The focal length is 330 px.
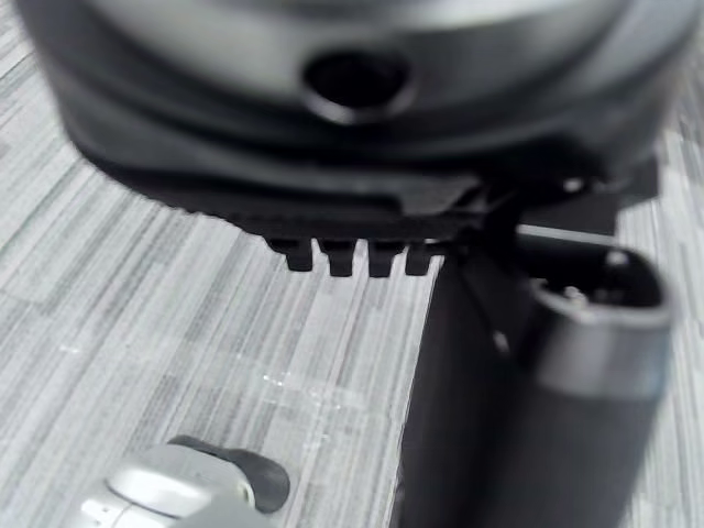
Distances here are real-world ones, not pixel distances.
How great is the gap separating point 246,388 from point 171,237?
0.34 metres

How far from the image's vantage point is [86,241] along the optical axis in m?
0.60

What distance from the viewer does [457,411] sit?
6.1cm

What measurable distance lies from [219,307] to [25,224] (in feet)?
1.25

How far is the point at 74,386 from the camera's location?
1.700ft

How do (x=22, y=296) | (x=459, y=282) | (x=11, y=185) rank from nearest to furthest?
(x=459, y=282), (x=22, y=296), (x=11, y=185)

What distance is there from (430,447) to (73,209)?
81.9 centimetres

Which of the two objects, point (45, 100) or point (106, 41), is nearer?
point (106, 41)

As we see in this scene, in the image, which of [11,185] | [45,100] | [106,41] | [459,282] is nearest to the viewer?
[106,41]

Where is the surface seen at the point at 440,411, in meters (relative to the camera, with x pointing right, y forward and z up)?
(0.015, 0.067, -0.026)

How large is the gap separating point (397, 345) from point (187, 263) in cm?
44.1

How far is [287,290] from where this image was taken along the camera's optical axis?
0.65 metres

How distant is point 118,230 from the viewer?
625mm

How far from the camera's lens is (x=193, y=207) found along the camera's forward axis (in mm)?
57

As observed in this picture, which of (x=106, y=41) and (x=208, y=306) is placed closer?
(x=106, y=41)

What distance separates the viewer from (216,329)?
597 millimetres

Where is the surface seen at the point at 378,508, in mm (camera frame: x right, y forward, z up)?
(19, 557, -378)

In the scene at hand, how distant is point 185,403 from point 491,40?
64.1 centimetres

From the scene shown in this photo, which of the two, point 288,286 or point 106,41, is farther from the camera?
point 288,286

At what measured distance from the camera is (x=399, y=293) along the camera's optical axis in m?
0.70

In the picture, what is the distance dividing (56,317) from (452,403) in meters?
0.72

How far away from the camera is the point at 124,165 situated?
47mm

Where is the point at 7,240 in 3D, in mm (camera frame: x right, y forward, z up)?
(-639, 566, 81)
